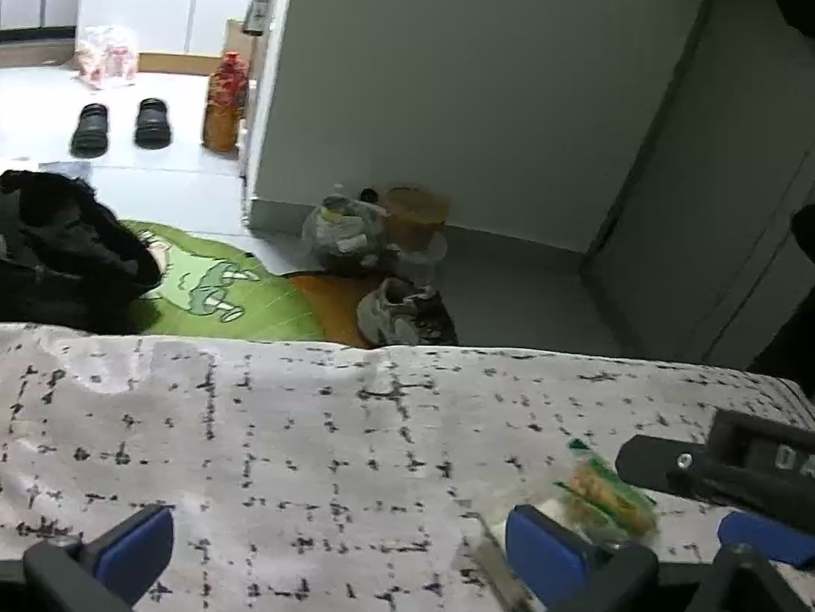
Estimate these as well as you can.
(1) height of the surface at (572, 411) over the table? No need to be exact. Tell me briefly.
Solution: It's 0 inches up.
